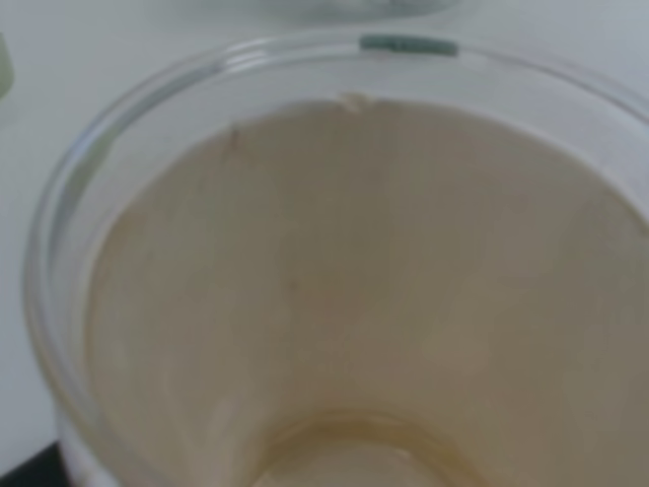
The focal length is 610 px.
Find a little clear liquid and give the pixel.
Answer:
(355, 462)

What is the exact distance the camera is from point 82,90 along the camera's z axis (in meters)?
0.200

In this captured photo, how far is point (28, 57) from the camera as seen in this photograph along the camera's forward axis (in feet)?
0.693

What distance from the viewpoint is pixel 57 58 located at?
0.694 feet

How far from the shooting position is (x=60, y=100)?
19.5 centimetres

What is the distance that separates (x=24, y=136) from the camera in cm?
18.3

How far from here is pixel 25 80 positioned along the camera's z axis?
0.202 meters

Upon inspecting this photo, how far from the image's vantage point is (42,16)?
232mm
